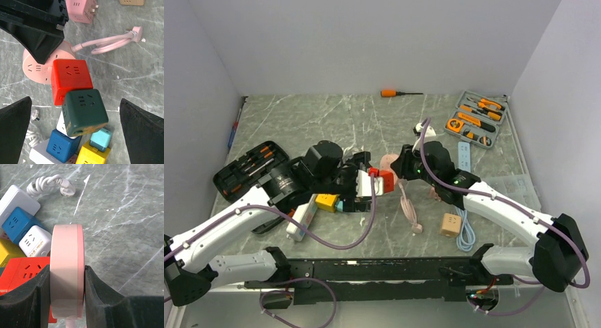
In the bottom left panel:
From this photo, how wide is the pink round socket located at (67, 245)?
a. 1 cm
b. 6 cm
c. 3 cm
c
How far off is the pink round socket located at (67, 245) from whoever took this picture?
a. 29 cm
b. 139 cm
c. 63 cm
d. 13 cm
d
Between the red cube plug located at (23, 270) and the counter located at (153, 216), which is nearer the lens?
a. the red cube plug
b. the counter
a
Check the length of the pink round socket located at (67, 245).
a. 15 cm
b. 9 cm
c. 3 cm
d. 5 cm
b
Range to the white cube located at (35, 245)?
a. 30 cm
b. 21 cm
a
